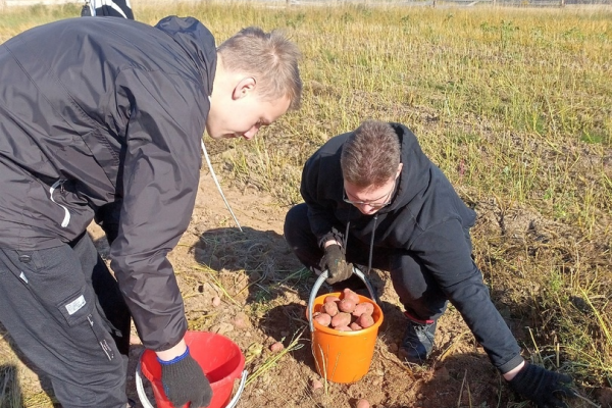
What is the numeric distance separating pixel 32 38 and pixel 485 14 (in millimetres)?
13208

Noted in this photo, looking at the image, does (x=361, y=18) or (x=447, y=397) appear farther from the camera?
(x=361, y=18)

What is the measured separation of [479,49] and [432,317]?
6.37m

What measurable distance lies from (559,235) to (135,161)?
2.64 m

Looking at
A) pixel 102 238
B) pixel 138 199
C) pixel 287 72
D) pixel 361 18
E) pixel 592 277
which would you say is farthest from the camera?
pixel 361 18

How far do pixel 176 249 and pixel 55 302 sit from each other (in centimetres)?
169

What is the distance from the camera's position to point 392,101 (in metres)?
5.73

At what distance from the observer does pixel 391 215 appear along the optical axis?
237 cm

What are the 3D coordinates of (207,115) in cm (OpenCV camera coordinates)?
(-26, -24, 146)

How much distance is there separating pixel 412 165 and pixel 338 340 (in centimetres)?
77

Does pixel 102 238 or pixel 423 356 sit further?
pixel 102 238

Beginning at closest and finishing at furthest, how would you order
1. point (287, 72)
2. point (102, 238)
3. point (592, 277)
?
1. point (287, 72)
2. point (592, 277)
3. point (102, 238)

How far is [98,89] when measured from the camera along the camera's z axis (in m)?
1.33

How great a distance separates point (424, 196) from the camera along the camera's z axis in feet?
7.48

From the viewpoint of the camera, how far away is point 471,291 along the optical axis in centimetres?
217

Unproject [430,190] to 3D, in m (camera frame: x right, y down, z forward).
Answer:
(0.52, -0.06, 2.29)

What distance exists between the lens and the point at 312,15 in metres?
12.7

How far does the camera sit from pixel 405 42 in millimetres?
8328

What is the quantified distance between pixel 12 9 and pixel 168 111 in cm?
2013

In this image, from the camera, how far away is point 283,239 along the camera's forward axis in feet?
11.6

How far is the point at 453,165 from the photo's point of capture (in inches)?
161

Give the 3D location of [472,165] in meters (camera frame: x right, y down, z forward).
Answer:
(1.22, -0.28, 3.99)
